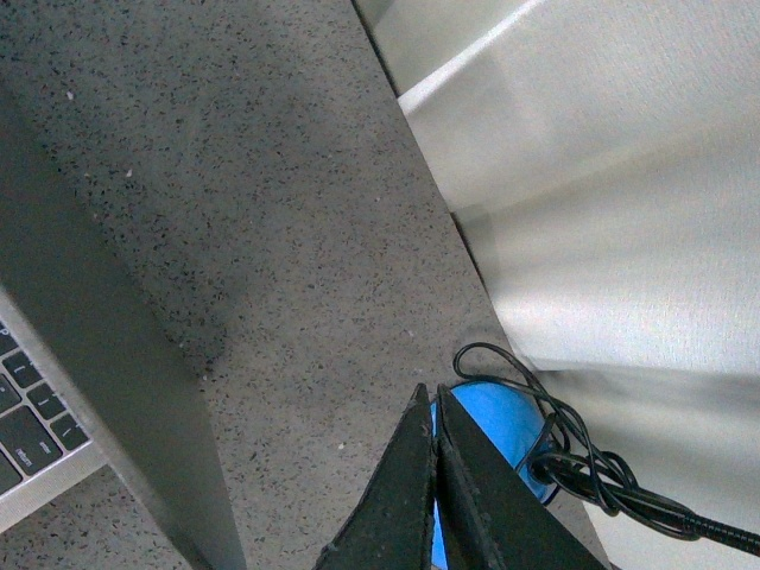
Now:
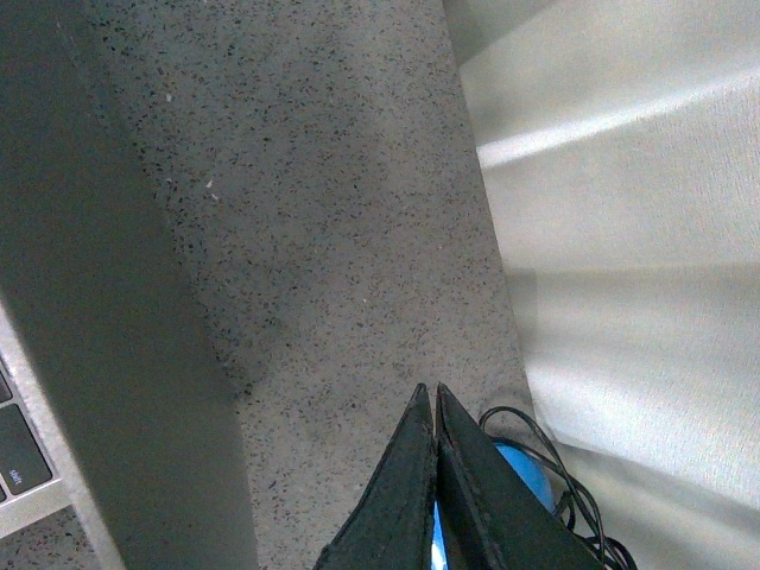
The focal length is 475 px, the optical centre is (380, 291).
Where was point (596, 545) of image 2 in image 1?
[589, 458]
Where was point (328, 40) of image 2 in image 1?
[222, 16]
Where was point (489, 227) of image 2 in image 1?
[425, 171]
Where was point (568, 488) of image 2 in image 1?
[552, 410]
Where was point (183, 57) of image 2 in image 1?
[77, 54]
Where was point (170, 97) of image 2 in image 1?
[71, 95]
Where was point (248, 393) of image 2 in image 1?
[210, 370]
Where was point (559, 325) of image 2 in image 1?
[517, 255]
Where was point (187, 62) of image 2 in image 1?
[81, 58]
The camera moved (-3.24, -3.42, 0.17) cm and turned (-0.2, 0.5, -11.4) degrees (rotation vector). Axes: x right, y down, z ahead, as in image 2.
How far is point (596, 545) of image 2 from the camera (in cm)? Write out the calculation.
Same point in image 1: (589, 458)
Lens distortion: small
With the camera's turn undone = (589, 458) rotated by (0.2, -0.5, 11.4) degrees = (547, 493)
Disparity in y = 493 - 545 = -52 px
Pixels from centre = 493 - 291 = 202 px
Depth = (focal length * move down - pixels from centre * move ahead) / disparity = (475 * (-3.42) - 202 * 0.17) / (-52) = (-1624.5 - 34.34) / (-52) = -1658.84 / (-52) = 31.9 cm
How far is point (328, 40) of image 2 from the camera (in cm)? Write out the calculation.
Same point in image 1: (222, 16)
Lens distortion: small
With the camera's turn undone = (222, 16) rotated by (0.2, -0.5, 11.4) degrees = (275, -13)
Disparity in x = 275 - 328 = -53 px
Pixels from centre = 275 - 380 = -105 px
Depth = (focal length * move right - pixels from centre * move ahead) / disparity = (475 * (-3.24) - (-105) * 0.17) / (-53) = (-1539 - (-17.85)) / (-53) = -1521.15 / (-53) = 28.7 cm
